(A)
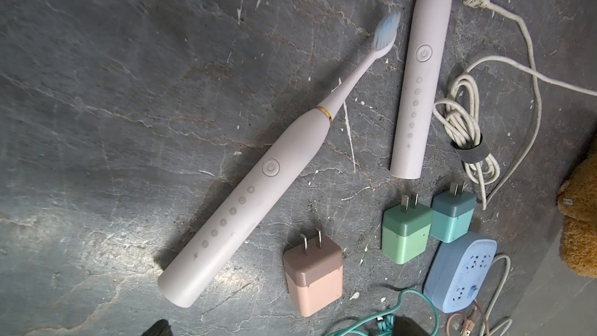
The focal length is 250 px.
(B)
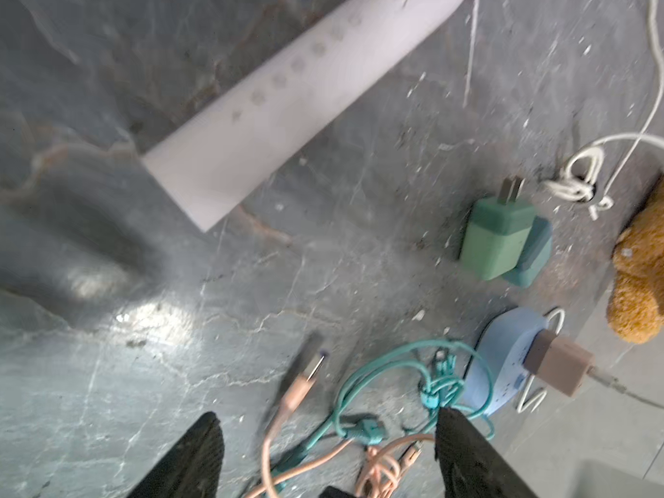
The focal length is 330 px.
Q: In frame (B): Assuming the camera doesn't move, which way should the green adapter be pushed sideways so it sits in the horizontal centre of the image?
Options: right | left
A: left
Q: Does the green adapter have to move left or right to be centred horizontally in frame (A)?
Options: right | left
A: left
